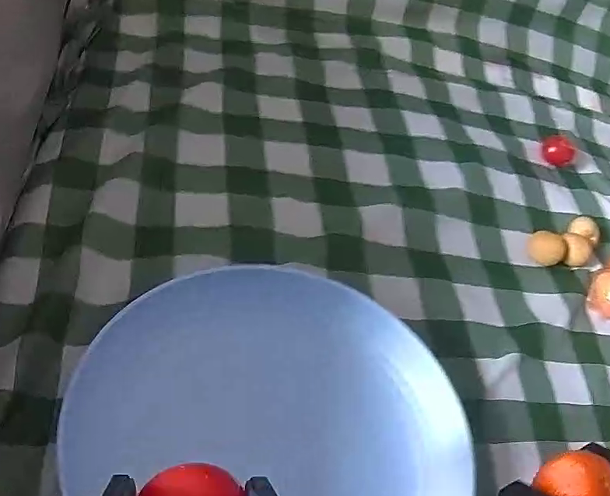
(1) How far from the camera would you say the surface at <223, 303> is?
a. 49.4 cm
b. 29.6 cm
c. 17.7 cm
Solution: b. 29.6 cm
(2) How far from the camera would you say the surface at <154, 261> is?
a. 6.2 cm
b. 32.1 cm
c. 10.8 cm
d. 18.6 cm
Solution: b. 32.1 cm
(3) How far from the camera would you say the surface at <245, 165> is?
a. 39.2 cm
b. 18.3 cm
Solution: a. 39.2 cm
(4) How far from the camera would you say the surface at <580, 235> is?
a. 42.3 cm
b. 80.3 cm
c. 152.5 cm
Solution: a. 42.3 cm
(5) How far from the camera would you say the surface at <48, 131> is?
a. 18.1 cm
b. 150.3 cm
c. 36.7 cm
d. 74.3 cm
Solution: c. 36.7 cm
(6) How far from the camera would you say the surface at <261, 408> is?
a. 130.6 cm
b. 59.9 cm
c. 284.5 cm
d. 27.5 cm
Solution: d. 27.5 cm
